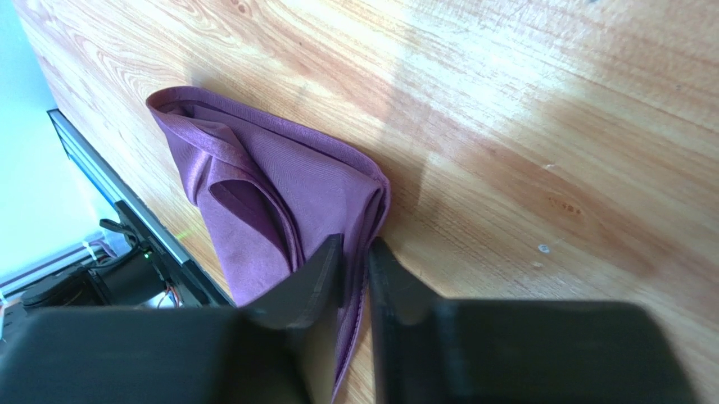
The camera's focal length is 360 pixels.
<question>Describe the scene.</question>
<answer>A folded purple cloth lies on a light brown wood-grain surface, with the dark gripper fingers at the bottom of the view. At the left edge there is a pale blue-white area and some black equipment with wires.</answer>
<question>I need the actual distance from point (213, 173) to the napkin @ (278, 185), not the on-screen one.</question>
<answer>3.7 cm</answer>
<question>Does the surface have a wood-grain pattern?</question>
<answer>Yes, it does.</answer>
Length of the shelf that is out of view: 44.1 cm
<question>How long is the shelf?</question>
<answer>The shelf is 44.1 cm long.</answer>
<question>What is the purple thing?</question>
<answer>It is a folded piece of cloth.</answer>
